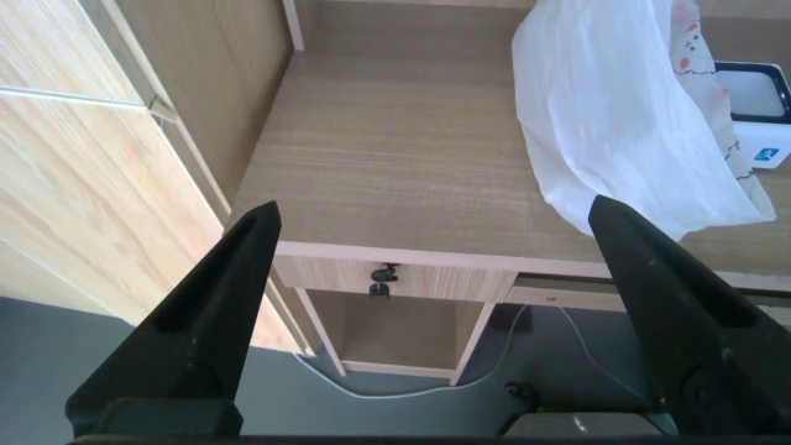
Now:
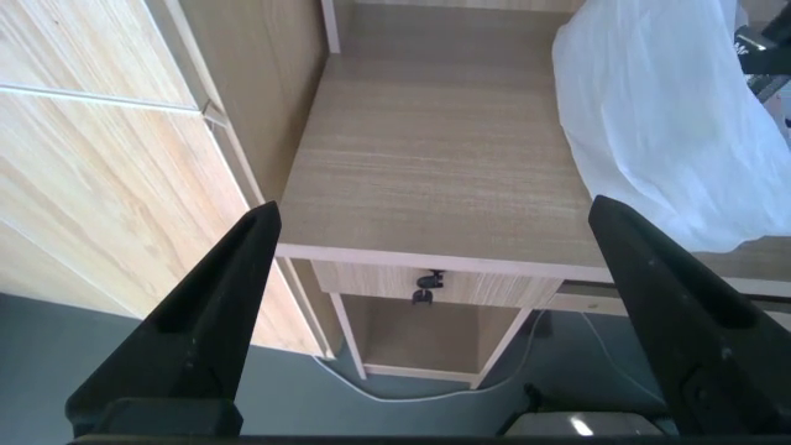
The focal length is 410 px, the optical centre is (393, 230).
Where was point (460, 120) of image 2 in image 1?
[419, 116]
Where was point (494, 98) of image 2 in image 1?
[455, 94]
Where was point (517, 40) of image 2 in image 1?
[481, 36]
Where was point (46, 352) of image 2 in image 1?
[27, 352]
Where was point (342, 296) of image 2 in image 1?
[308, 291]
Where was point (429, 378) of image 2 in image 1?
[409, 375]
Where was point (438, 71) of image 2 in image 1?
[400, 67]
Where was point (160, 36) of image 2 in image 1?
[96, 32]
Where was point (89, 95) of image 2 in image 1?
[36, 91]
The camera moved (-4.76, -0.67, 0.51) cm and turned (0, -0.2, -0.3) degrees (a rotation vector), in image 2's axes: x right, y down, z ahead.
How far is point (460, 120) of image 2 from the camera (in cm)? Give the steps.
Same point in image 1: (419, 116)
Lens distortion: small
Without the rotation = (419, 116) rotated by (0, 0.2, 0.3) degrees = (421, 116)
Disparity in x = 421 − 460 = -39 px
Pixels from centre = 421 − 393 = 28 px
Depth = (focal length × move right − pixels from centre × move ahead) / disparity = (410 × (-4.76) − 28 × 0.51) / (-39) = (-1951.6 − 14.28) / (-39) = -1965.88 / (-39) = 50.4 cm
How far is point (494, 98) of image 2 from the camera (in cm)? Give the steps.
Same point in image 1: (455, 94)
Lens distortion: small
Without the rotation = (455, 94) rotated by (0, 0.2, 0.3) degrees = (457, 94)
Disparity in x = 457 − 494 = -37 px
Pixels from centre = 457 − 393 = 64 px
Depth = (focal length × move right − pixels from centre × move ahead) / disparity = (410 × (-4.76) − 64 × 0.51) / (-37) = (-1951.6 − 32.64) / (-37) = -1984.24 / (-37) = 53.6 cm
